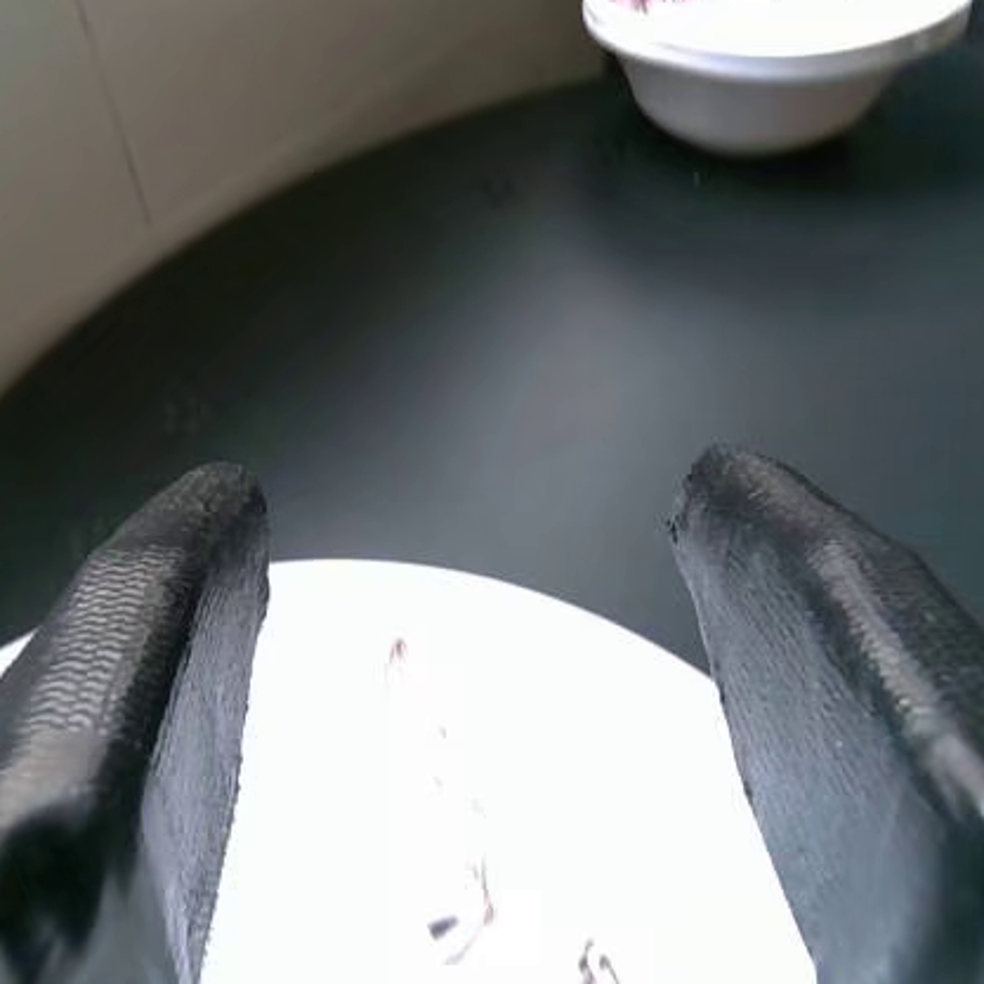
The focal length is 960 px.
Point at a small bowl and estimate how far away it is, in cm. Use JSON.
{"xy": [777, 12], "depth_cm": 38.3}
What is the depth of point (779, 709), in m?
0.078
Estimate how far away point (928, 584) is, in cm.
7.1
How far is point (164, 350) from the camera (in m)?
0.326
